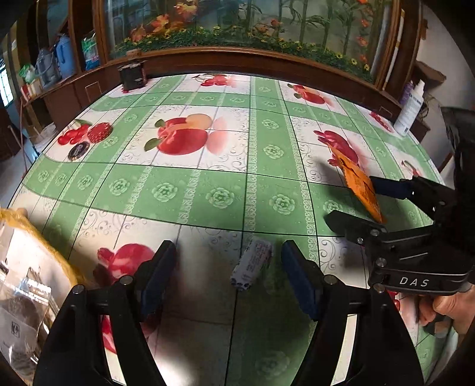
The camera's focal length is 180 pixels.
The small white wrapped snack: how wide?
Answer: 1.5 cm
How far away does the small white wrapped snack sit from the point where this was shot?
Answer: 9.9 cm
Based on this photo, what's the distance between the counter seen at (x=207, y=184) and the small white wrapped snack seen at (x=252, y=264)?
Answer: 8.3 cm
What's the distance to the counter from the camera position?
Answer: 15.9 cm
